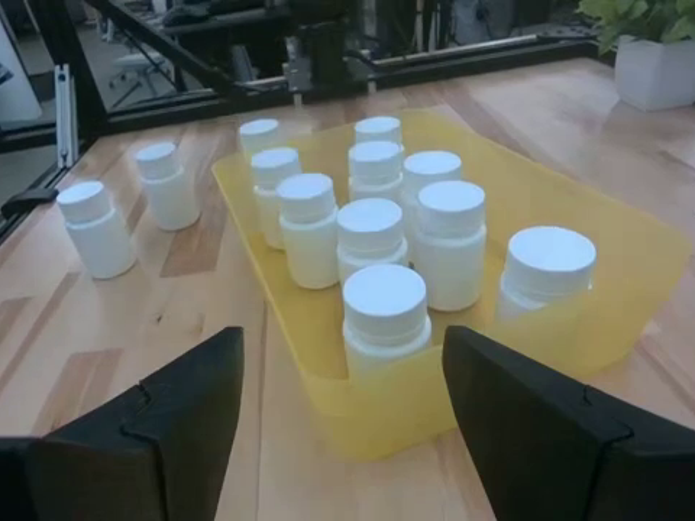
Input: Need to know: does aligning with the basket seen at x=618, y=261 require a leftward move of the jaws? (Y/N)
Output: N
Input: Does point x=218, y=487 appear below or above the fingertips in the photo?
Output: below
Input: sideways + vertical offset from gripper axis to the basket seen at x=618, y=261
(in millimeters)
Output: 153 to the right, 28 down
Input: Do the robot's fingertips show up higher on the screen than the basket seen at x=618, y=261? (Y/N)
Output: N
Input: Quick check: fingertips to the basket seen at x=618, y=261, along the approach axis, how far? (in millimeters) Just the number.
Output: 129
